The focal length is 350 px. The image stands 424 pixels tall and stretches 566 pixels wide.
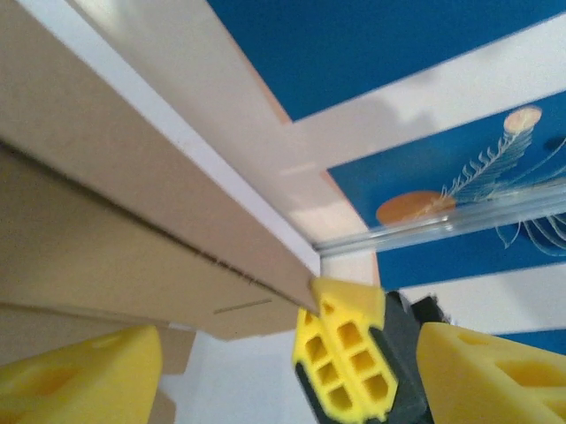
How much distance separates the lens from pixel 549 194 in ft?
2.159

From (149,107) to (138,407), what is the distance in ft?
1.407

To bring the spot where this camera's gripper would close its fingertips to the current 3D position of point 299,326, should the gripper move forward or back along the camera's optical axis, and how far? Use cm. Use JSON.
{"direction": "forward", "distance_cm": 7.5}

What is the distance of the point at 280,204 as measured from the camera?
0.719 metres

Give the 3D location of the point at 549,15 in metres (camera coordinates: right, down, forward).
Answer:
(0.299, -0.221, 0.389)

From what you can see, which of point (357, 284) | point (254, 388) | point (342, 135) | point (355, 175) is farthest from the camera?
point (355, 175)

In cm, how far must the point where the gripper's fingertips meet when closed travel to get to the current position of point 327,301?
7.0

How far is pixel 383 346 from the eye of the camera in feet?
0.475

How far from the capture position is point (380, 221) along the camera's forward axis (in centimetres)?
77.2

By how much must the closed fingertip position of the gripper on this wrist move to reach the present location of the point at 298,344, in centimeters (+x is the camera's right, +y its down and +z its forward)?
(0.6, 2.9, 7.3)

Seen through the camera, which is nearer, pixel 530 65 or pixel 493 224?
pixel 530 65

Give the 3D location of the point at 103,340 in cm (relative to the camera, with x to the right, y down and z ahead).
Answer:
(-4.2, 3.0, 8.0)

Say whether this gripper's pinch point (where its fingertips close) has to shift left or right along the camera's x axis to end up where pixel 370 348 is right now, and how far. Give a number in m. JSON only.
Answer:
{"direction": "right", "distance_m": 0.036}

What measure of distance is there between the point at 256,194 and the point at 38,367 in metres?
0.570

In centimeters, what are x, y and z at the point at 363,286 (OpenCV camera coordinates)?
(4.0, 3.8, 17.4)

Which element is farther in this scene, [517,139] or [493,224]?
[493,224]

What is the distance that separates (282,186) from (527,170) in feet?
1.453

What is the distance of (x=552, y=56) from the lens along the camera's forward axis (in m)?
0.432

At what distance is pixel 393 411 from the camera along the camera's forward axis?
141 millimetres

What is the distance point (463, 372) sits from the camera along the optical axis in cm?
7.1

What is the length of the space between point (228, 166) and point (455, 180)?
41.7 centimetres

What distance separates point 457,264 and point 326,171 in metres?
0.345

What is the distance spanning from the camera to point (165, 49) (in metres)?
0.431

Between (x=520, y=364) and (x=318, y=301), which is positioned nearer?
(x=520, y=364)

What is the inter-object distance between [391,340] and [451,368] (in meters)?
0.072

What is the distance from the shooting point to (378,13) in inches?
15.38

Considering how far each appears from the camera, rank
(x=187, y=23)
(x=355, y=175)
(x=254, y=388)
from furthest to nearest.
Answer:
1. (x=355, y=175)
2. (x=254, y=388)
3. (x=187, y=23)
